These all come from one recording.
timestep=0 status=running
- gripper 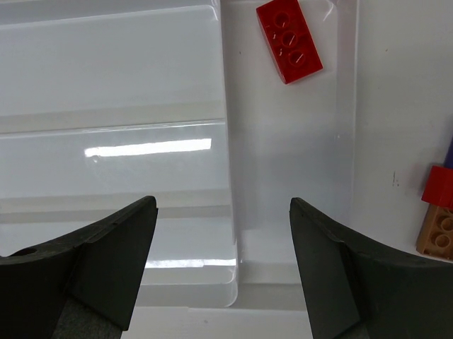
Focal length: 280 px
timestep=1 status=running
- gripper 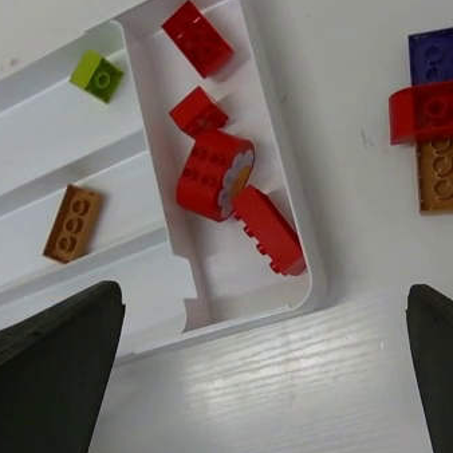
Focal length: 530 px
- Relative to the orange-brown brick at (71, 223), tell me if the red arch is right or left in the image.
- Right.
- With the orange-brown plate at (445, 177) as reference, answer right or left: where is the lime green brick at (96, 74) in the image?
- Left.
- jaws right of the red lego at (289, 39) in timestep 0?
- No.
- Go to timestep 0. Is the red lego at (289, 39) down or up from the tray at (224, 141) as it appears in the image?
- Up.
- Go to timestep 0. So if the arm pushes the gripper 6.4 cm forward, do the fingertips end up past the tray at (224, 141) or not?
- No.
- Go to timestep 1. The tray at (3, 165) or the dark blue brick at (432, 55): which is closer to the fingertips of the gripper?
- The dark blue brick.
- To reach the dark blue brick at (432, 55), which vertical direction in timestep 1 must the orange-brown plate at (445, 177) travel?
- Up.
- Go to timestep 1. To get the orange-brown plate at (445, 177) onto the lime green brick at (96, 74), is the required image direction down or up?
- Up.
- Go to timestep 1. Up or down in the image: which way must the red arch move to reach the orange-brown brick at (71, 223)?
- Down.
